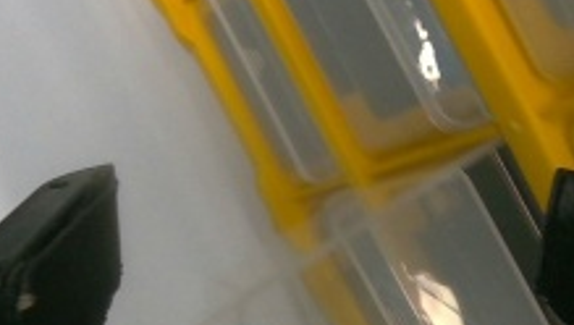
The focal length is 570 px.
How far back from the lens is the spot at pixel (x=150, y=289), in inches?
12.1
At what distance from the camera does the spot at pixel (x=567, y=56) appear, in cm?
12.5
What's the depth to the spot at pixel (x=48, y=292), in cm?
7.2
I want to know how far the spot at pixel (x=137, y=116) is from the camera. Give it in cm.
31.9
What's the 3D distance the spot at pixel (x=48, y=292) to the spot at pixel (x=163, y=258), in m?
0.244
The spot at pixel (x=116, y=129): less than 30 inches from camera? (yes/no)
yes
